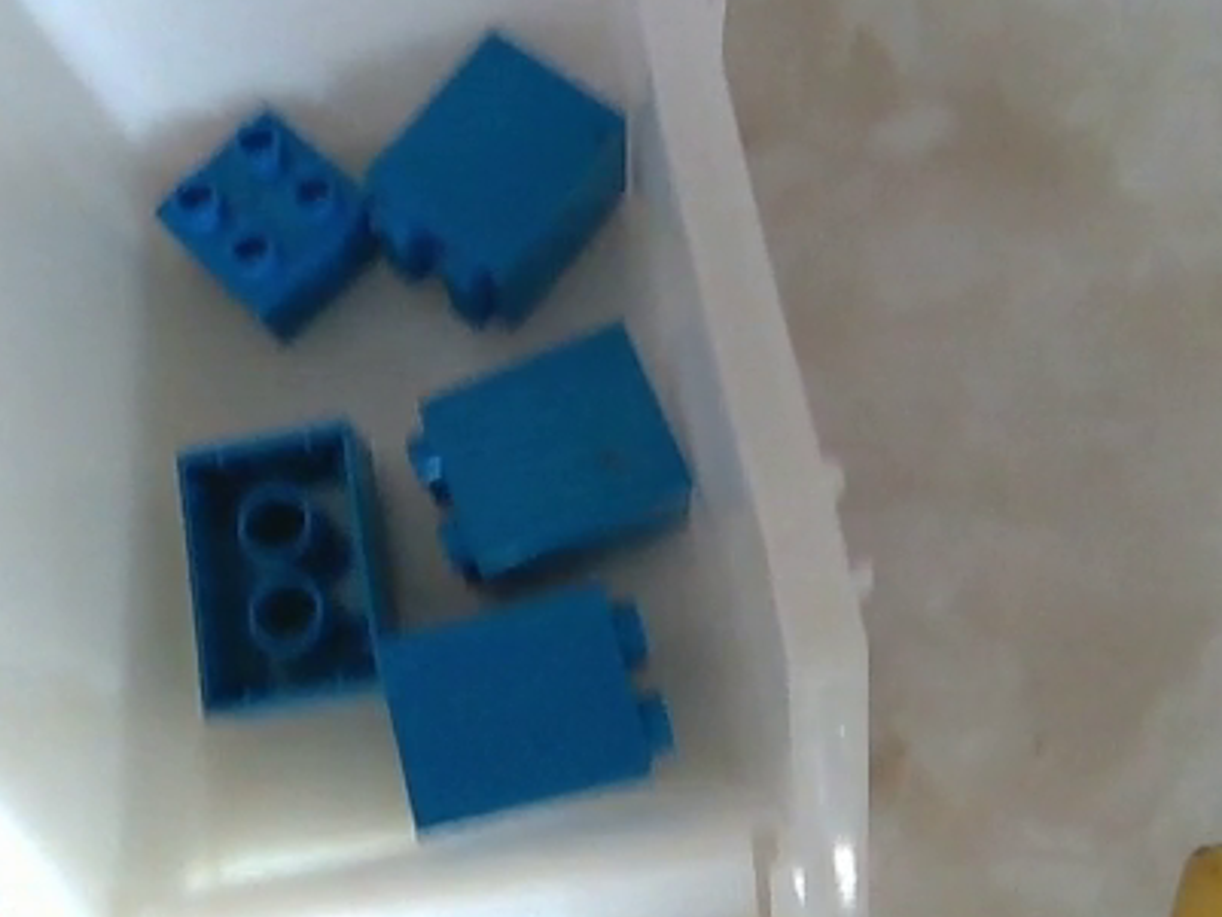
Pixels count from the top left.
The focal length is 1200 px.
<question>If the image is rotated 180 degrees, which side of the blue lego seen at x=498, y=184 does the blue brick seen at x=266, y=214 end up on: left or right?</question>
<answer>Right.</answer>
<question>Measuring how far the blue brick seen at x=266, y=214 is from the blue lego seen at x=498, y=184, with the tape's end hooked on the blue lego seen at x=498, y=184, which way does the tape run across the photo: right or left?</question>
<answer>Left.</answer>
